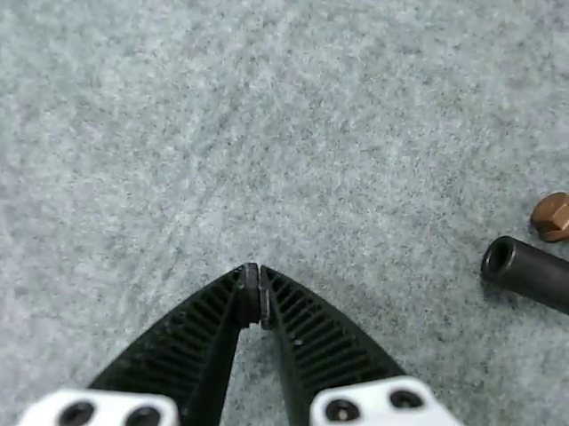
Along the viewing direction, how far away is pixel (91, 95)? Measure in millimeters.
about 161 millimeters
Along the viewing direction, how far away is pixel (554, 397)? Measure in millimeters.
about 142 millimeters
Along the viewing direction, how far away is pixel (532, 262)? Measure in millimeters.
about 136 millimeters
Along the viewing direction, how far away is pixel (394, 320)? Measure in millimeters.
about 146 millimeters
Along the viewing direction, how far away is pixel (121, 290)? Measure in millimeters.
about 146 millimeters
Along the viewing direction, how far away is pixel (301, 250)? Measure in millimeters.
about 150 millimeters
